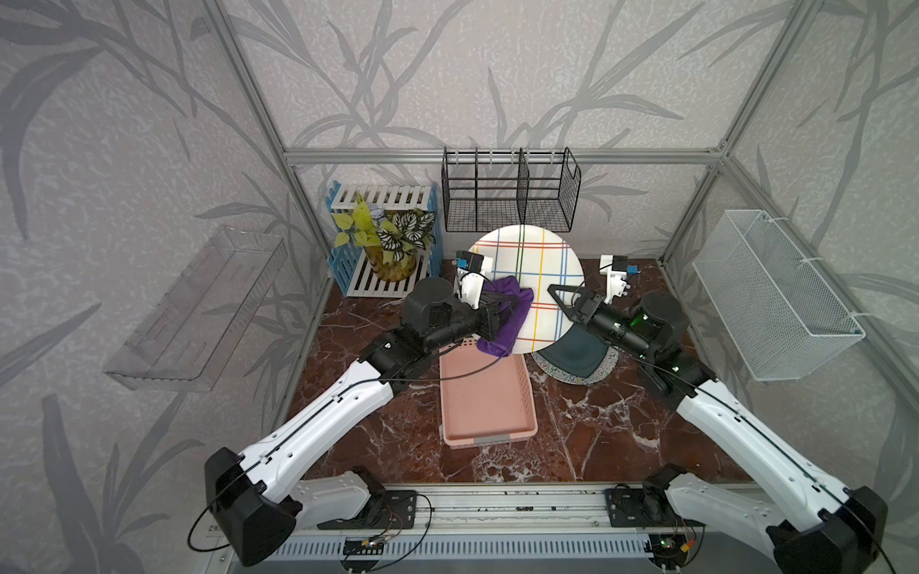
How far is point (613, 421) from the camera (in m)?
0.88
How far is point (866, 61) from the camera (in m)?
0.63
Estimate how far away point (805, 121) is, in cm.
74.4
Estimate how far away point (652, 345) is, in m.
0.53
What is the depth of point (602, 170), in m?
1.02
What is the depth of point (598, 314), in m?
0.60
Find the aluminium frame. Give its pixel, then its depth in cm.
(507, 155), 93.8 cm
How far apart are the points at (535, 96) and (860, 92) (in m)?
0.61
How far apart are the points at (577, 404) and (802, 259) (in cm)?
56.9
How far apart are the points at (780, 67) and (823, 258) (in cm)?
44.0
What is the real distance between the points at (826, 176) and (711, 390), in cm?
54.8
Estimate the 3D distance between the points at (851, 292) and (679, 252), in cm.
57.1
